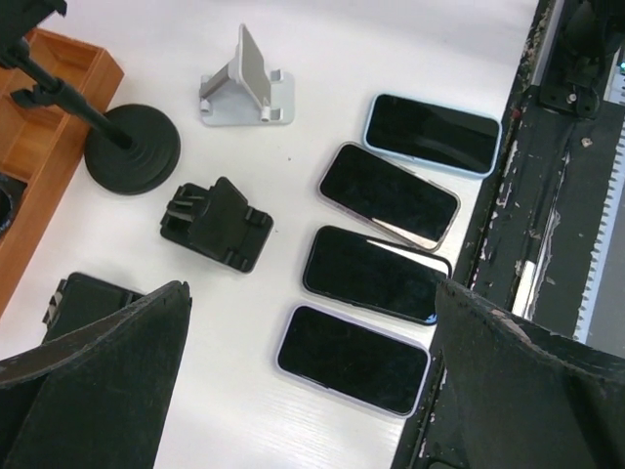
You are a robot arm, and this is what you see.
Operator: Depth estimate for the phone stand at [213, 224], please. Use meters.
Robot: Roughly 0.393 meters.
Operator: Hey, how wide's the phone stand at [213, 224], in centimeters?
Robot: That'd be about 7.0 centimeters.
